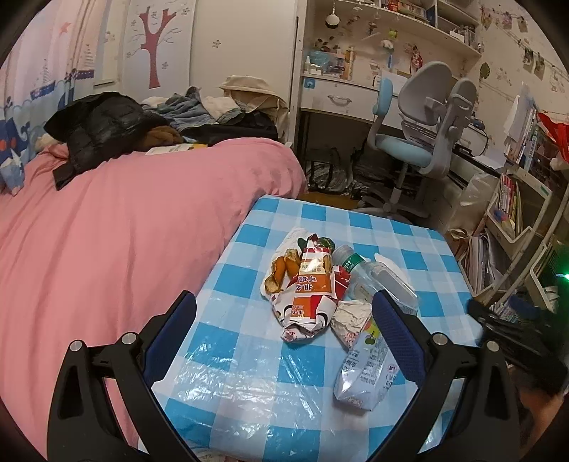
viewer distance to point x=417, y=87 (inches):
23.4
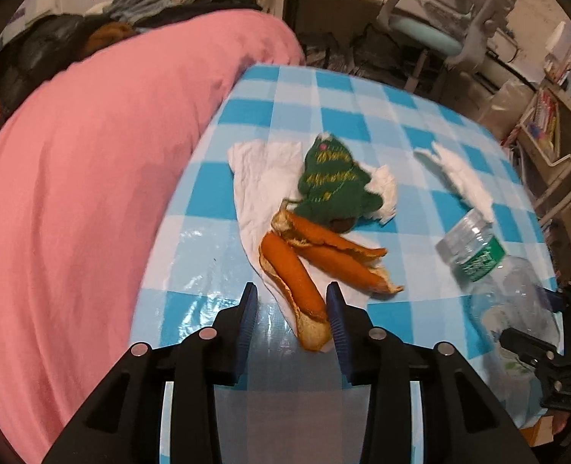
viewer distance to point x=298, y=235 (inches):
5.6
